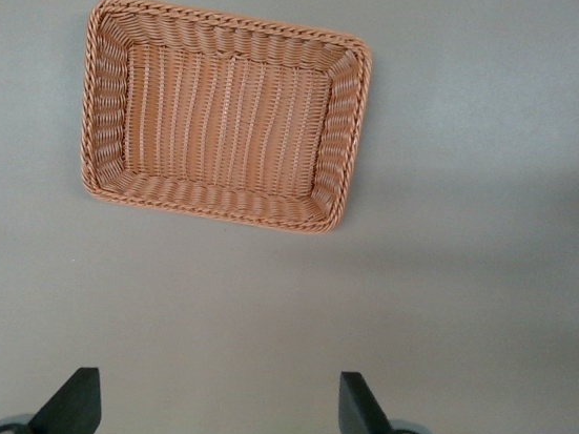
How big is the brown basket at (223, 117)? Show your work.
Actual size ~ 34.3 cm
Edge pixels: (84, 93), (357, 138)
Apparent size = sqrt((357 - 84)**2 + (138 - 93)**2) = 277 px
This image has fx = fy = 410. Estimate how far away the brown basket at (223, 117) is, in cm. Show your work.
Distance = focal length * actual size / apparent size = 410 * 34.3 / 277 = 50.8 cm
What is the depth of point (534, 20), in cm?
52.4
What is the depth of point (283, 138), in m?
0.56
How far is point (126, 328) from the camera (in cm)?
64.0
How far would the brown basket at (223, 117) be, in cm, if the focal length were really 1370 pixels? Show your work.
Distance = focal length * actual size / apparent size = 1370 * 34.3 / 277 = 169.6 cm
